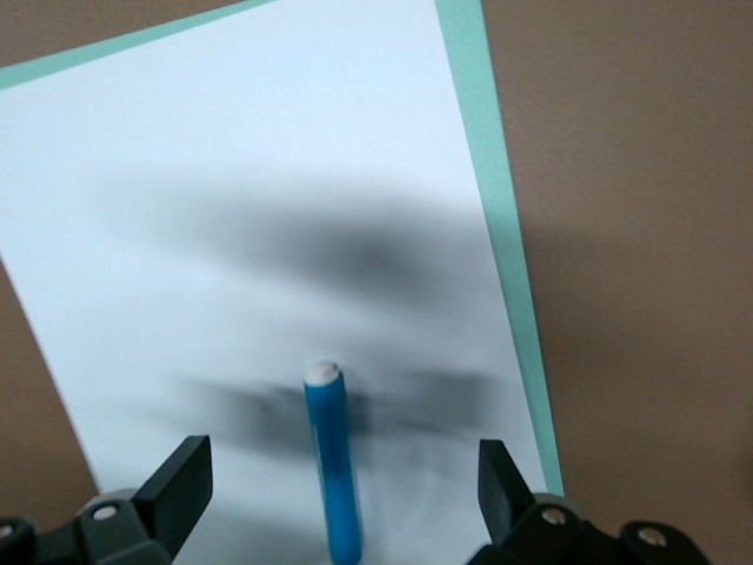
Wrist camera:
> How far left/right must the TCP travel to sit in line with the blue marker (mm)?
left: 13 millimeters
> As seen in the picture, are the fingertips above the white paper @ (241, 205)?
no
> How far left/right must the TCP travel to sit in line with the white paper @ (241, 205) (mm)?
left: 47 millimeters
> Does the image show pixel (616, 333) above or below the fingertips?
above
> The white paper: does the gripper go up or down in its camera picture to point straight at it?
up
